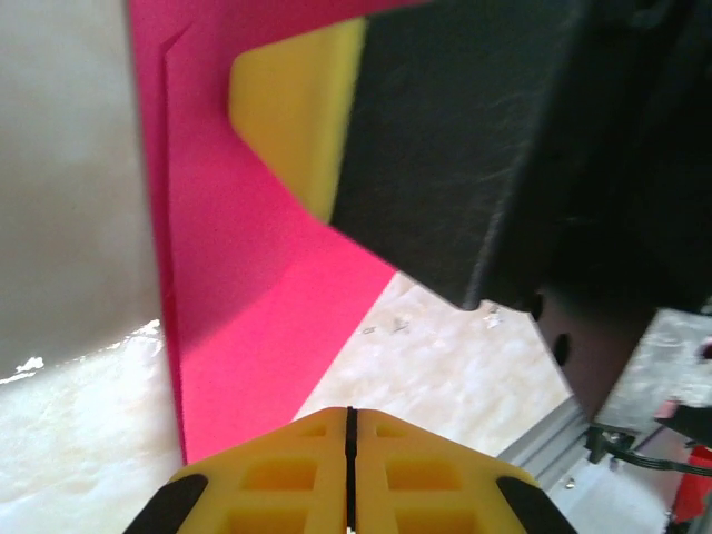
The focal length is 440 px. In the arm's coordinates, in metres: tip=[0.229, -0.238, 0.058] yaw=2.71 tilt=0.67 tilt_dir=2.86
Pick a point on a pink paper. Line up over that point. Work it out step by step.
Pink paper: pixel (265, 289)
Going straight down, the gripper lands at: (252, 340)
Error right in the image ~ 0.005 m
Error up in the image ~ 0.016 m
Image right, in the arm's axes = (cos(yaw), sin(yaw)) = (cos(2.71), sin(2.71)) = (-0.908, 0.418)
Image up, in the arm's axes = (-sin(yaw), cos(yaw)) = (-0.418, -0.908)
Move = error right * image right + error up * image up = 0.005 * (-0.908, 0.418) + 0.016 * (-0.418, -0.908) = (-0.011, -0.012) m
Goal = tip + move = (0.229, -0.238) + (-0.011, -0.012) = (0.218, -0.250) m
Length of the move = sqrt((-0.011)**2 + (-0.012)**2) = 0.016 m
Lined up before moving (within 0.02 m)? 0.016 < 0.02, so yes
